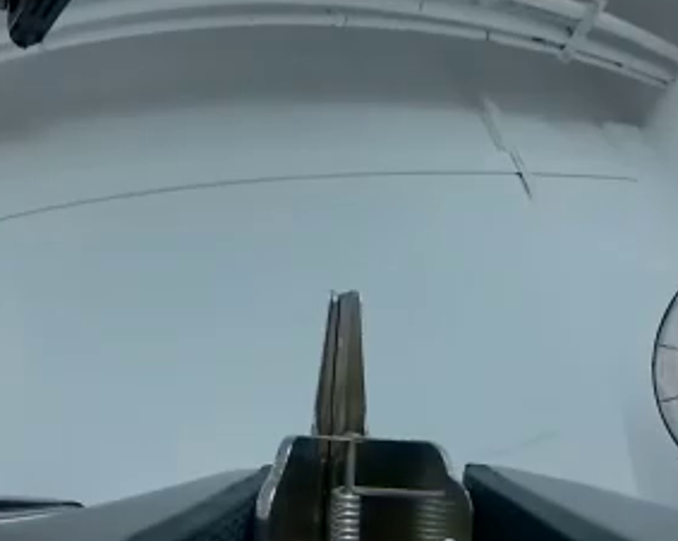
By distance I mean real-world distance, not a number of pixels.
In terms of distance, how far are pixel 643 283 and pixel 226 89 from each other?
6.606ft

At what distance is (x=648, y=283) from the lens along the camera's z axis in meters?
1.26

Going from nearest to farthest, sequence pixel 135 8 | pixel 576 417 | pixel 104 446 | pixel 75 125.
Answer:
pixel 104 446
pixel 576 417
pixel 135 8
pixel 75 125

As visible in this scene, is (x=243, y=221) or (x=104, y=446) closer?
(x=104, y=446)

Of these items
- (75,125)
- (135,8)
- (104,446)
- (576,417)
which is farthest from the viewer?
(75,125)

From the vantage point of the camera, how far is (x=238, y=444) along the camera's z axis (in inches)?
35.38

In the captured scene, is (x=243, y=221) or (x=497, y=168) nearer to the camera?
(x=243, y=221)

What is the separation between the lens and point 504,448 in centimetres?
93.6

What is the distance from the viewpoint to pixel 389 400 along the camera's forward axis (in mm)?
986

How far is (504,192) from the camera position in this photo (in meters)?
1.39

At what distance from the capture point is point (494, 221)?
1.31m

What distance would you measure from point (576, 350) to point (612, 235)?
63.8 centimetres

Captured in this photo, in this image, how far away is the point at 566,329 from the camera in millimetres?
1129

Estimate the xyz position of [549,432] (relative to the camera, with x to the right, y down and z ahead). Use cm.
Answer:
(66.4, 50.8, 96.3)

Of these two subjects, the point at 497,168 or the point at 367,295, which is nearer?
the point at 367,295

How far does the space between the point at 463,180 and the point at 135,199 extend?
4.059 ft

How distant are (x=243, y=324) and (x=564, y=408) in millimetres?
1061

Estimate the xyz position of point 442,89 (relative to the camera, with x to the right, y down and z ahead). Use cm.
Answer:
(49.3, -90.2, 165.8)

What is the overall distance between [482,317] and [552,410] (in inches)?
15.24

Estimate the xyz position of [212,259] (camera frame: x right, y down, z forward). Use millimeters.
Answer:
(-404, -37, 1133)

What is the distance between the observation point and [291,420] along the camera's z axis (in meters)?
0.94

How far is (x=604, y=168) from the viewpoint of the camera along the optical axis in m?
1.55

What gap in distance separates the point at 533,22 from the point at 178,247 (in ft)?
5.66
